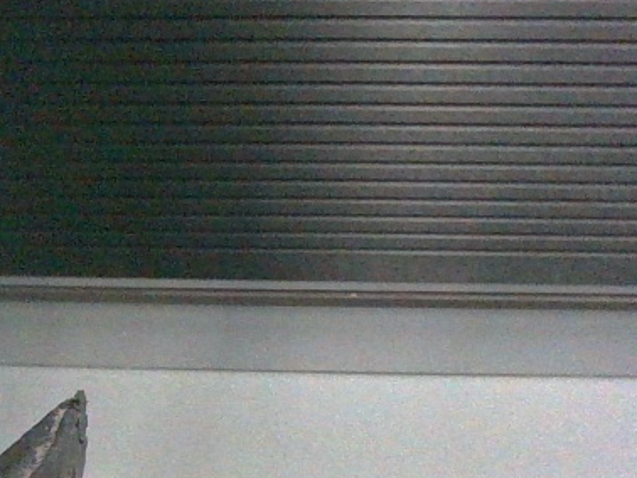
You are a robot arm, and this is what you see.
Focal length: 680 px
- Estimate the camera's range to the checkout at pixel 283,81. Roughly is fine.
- The checkout at pixel 283,81 sits 74 cm from the camera.
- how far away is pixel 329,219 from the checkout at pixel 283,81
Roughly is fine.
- The Euclidean distance from the checkout at pixel 283,81 to pixel 329,219 measures 17 cm.
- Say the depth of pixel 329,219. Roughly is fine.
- The z-distance from the camera to pixel 329,219 is 82 cm.
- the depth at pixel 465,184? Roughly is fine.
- The z-distance from the camera to pixel 465,184 is 80 cm.
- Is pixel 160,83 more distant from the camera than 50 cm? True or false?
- true
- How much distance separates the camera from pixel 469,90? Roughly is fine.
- The estimated depth of pixel 469,90 from the camera is 75 cm.
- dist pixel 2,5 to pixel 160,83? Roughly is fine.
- The real-world distance between pixel 2,5 and pixel 160,83 is approximately 18 cm.
